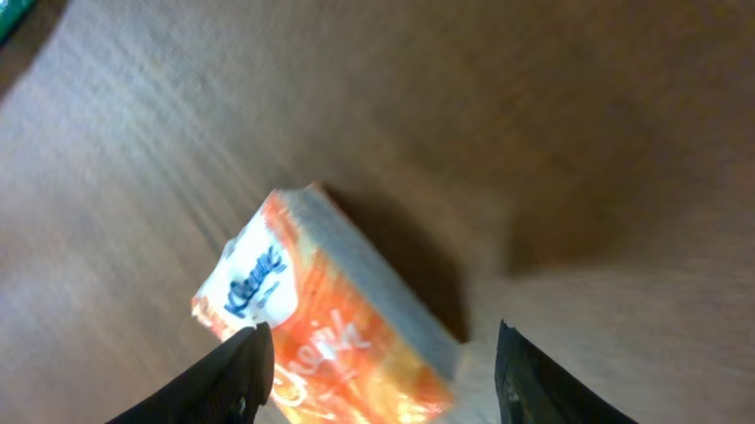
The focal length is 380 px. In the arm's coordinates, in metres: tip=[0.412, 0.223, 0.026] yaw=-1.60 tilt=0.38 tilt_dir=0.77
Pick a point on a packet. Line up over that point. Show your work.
Packet: at (302, 278)
Spot straight below the gripper: (378, 342)
Gap right in the picture: about -0.022 m
Gap up in the picture: about 0.014 m
Picture right, in the arm's axes = (cos(yaw), sin(yaw)) = (cos(-1.60), sin(-1.60)) = (-0.029, -1.000)
Picture up, in the arm's axes = (-sin(yaw), cos(yaw)) = (1.000, -0.029)
Move = gap right * picture right + gap up * picture up = -0.022 * (-0.029, -1.000) + 0.014 * (1.000, -0.029) = (0.015, 0.022) m
New position = tip + move = (0.412, 0.223) + (0.015, 0.022) = (0.427, 0.245) m
Length of the move = sqrt(0.015^2 + 0.022^2) = 0.027 m
Lined up before moving (within 0.02 m)? 0.027 >= 0.02, so no
